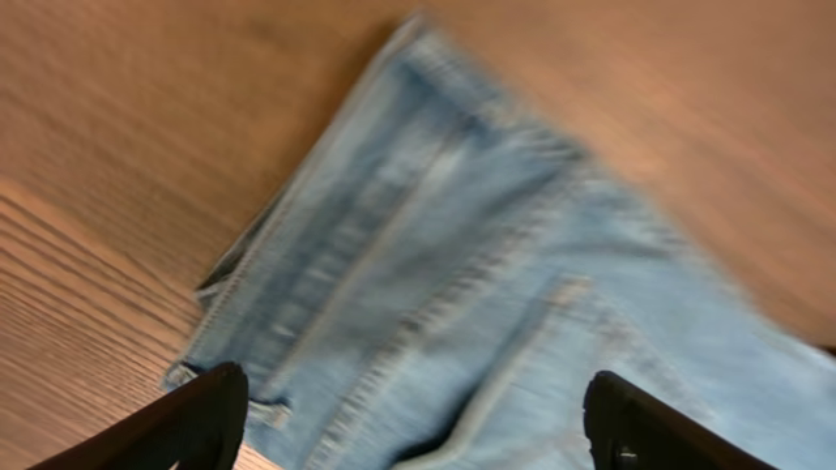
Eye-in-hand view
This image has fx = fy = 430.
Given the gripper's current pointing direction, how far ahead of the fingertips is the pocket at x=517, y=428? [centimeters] Roughly 8.6 centimeters ahead of the tips.
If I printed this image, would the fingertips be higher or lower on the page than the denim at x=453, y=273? The fingertips are lower in the image.
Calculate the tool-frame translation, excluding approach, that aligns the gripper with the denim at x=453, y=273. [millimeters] To center the denim at x=453, y=273 on the tool axis, the gripper moves 18 millimeters to the right and 36 millimeters down.
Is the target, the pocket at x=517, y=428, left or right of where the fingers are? Should be right.
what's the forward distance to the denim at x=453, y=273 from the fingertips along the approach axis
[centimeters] Still 10.9 centimeters.
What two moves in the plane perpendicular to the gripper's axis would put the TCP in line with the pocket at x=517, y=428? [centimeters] It's 5.3 centimeters to the right and 11.9 centimeters down.
